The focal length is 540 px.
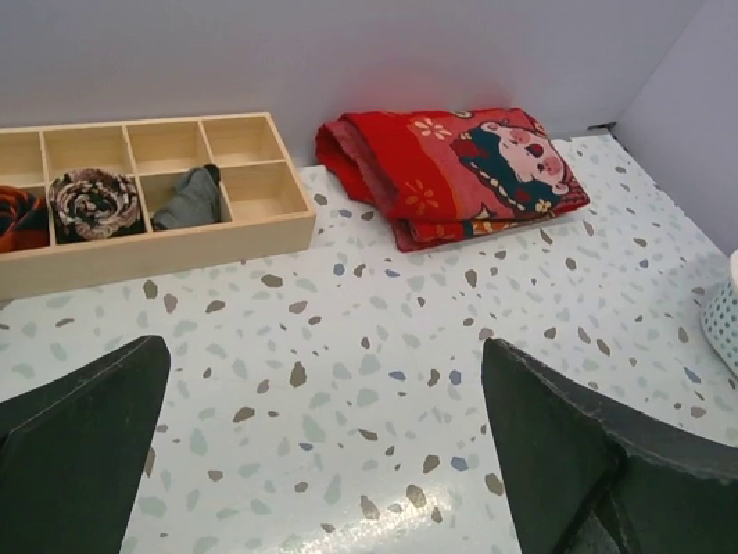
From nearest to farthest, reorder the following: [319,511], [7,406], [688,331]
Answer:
[7,406], [319,511], [688,331]

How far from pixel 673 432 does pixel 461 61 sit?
649mm

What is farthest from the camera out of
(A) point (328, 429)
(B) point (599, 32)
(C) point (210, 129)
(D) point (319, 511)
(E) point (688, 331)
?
(B) point (599, 32)

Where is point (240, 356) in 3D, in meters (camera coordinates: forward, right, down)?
(0.470, -0.112, 0.069)

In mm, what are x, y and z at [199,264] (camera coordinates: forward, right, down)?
(508, -161, -12)

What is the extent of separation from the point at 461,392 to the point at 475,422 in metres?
0.030

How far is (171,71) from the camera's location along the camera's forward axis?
0.517 metres

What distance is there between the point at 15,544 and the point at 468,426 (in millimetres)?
438

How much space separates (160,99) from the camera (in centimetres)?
53.5

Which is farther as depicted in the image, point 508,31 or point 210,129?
point 508,31

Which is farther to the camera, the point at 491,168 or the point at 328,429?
the point at 491,168

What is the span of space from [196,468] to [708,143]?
0.805 metres

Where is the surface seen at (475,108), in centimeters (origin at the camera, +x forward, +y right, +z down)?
(74.0, 14.6, -23.1)

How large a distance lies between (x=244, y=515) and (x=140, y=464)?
0.977 feet

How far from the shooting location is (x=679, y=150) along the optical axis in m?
0.826

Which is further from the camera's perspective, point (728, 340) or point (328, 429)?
point (728, 340)

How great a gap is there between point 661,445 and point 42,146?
0.554 m

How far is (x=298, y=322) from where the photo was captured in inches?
19.88

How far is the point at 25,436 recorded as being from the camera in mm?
82

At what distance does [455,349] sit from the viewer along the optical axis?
1.747ft

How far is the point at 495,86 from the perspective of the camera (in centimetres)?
72.2

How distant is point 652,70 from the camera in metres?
0.834

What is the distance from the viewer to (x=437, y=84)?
0.676 m
